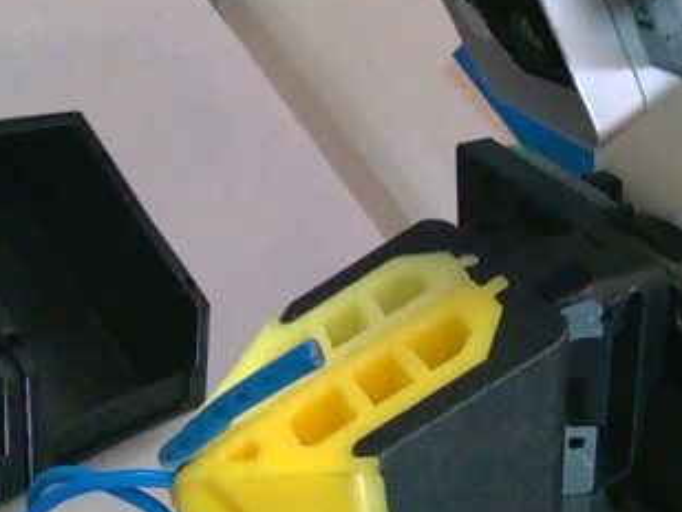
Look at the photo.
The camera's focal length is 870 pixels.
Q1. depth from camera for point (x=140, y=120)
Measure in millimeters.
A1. approx. 663 millimeters

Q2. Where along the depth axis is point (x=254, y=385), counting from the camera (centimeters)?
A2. approx. 15.4 centimeters

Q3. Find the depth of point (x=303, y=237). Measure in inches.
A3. approx. 27.7 inches

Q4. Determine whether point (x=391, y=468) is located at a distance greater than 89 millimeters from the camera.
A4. yes

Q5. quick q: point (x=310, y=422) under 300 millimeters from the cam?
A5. yes

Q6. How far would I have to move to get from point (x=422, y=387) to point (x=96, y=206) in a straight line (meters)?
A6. approx. 0.405 meters

